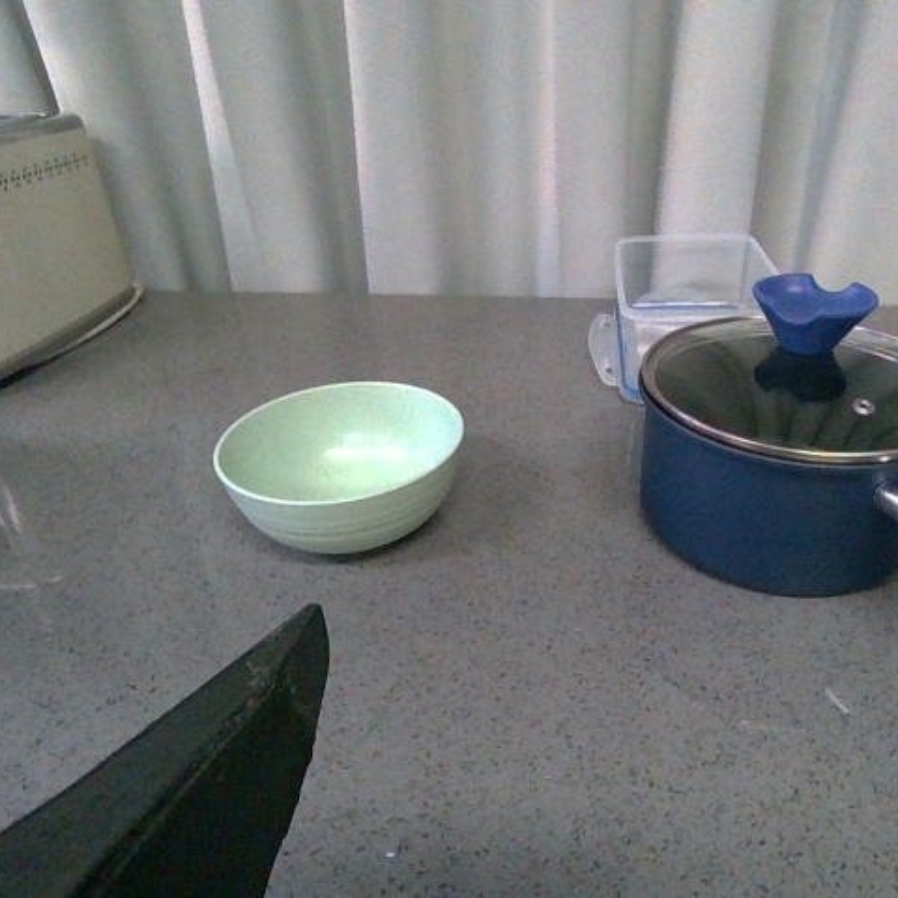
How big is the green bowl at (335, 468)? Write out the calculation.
Actual span ~ 12.4 cm
Opposite edges: (216, 467), (455, 467)
Apparent span = 455 - 216 = 239 px
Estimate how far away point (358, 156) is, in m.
0.712
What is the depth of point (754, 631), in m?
0.357
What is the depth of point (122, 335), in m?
0.697
